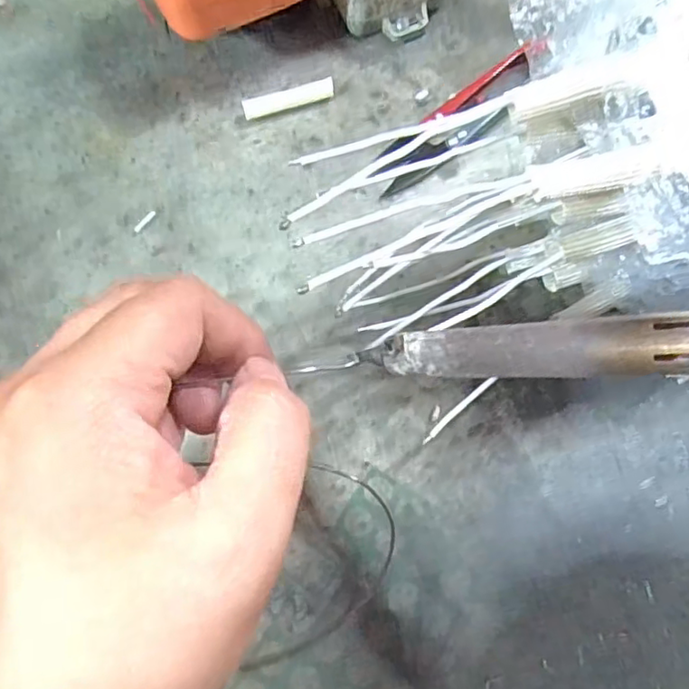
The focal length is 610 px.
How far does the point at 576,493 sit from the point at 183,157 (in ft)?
0.68

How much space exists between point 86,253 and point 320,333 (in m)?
0.10

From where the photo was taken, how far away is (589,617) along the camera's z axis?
0.20m

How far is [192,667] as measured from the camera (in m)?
0.12

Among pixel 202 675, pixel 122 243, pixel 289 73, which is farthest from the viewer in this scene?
pixel 289 73

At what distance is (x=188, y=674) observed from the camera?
0.397 feet

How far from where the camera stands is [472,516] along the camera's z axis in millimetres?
213

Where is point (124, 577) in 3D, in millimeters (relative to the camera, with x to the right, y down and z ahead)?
(-42, 45, 118)

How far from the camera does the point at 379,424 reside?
225 millimetres

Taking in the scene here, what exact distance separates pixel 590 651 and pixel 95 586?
16.0 centimetres

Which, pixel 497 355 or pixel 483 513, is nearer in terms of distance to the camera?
pixel 497 355

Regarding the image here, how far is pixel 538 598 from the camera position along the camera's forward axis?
203 millimetres

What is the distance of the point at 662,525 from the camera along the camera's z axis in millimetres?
209

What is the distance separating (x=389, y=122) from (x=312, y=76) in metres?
0.04

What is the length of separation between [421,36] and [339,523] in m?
0.22

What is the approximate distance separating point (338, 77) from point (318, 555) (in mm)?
207

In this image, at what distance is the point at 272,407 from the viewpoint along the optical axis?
0.456 feet

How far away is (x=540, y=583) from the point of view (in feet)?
0.67

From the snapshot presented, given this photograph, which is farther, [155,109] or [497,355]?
[155,109]

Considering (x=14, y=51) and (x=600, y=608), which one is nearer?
(x=600, y=608)

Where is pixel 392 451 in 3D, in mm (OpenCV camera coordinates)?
(18, 39, 221)

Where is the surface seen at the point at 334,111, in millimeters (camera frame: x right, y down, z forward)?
(-5, -104, 272)

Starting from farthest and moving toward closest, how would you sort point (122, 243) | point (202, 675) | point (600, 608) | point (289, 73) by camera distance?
point (289, 73)
point (122, 243)
point (600, 608)
point (202, 675)
